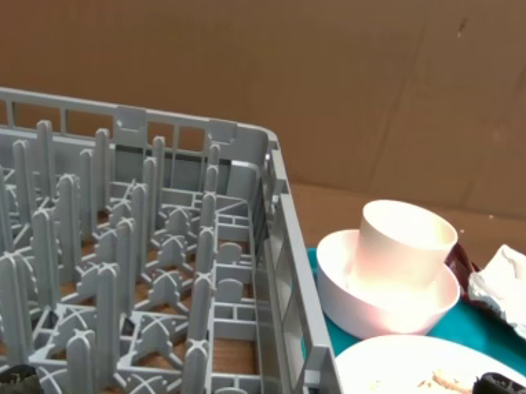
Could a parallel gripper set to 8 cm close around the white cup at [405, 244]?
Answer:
yep
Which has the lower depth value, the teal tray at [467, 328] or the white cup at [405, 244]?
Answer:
white cup
